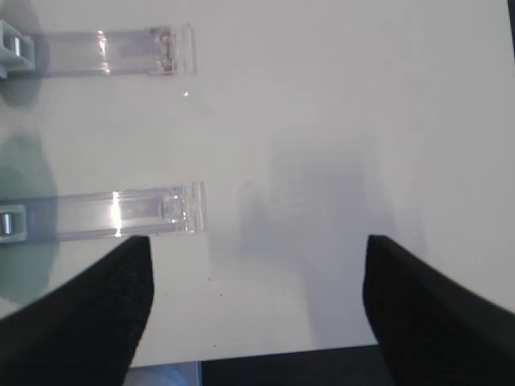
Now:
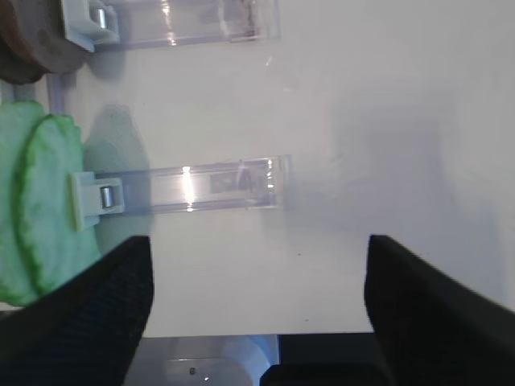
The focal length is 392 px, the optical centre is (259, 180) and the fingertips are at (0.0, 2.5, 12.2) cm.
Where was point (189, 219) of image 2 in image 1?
[97, 247]
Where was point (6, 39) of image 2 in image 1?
out of view
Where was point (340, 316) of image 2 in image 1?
[258, 338]
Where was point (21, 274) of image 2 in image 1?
out of view
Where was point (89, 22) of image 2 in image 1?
[3, 49]
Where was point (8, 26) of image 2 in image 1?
out of view
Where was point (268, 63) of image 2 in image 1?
[184, 96]
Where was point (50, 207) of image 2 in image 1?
out of view
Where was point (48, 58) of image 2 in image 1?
out of view
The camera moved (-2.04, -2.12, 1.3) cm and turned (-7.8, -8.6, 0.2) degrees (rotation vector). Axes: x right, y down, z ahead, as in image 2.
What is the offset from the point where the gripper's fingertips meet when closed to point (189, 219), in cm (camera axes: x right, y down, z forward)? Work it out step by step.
Match in image 1: (97, 247)
Lens distortion: small
With the camera's turn undone = (97, 247) rotated by (7.8, 8.6, -0.2) degrees = (164, 191)
Disparity in y = 191 - 219 = -28 px
Pixels from centre = 191 - 180 = 11 px
Depth = (focal length * move down - pixels from centre * move ahead) / disparity = (392 * (-2.12) - 11 * 1.3) / (-28) = (-831.04 - 14.3) / (-28) = -845.34 / (-28) = 30.2 cm
Right of the camera = (x - centre x) * depth / focal length = (189 - 259) * 30.2 / 392 = -5.4 cm
Down from the camera = (y - centre y) * depth / focal length = (219 - 180) * 30.2 / 392 = 3.0 cm
Offset = (right, down, depth) - fingertips = (-5.4, 3.0, 30.2) - (0.0, 2.5, 12.2) = (-5.4, 0.5, 18.0) cm
Between the fingers? no
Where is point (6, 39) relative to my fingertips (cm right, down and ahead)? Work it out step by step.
Match in image 1: out of view, so can't triangulate
Estimated depth ~ 21.6 cm
Right of the camera = (x - centre x) * depth / focal length = (6 - 259) * 21.6 / 392 = -13.9 cm
Down from the camera = (y - centre y) * depth / focal length = (39 - 180) * 21.6 / 392 = -7.8 cm
Offset = (right, down, depth) - fingertips = (-13.9, -7.8, 21.6) - (0.0, 2.5, 12.2) = (-13.9, -10.3, 9.4) cm
Between the fingers? no
